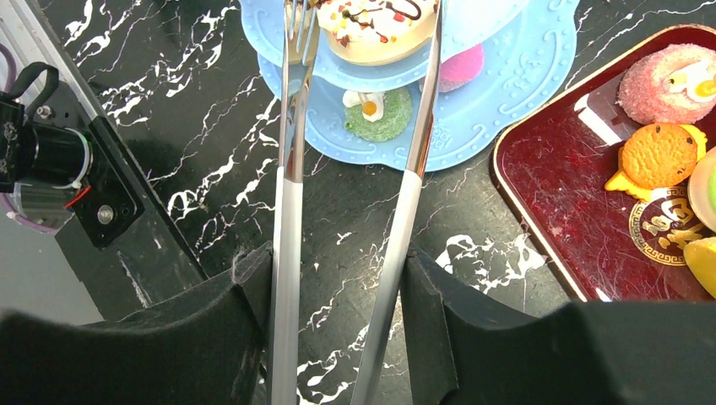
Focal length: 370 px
Prompt: Compared with the spot now at the image centre, does the cake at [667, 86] slip out of the picture later or earlier when the camera turns left?
Response: earlier

Prompt: Are both of these false from the camera's view: 'the cake is right of the gripper' and 'the gripper is left of the cake'?
Response: no

